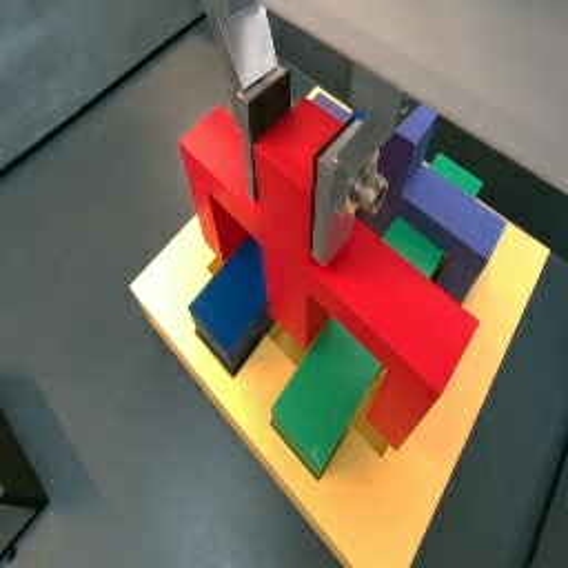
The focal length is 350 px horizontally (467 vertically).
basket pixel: No basket in view.
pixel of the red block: (336, 267)
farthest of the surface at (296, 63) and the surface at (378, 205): surface at (296, 63)
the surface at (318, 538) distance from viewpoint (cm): 24.4
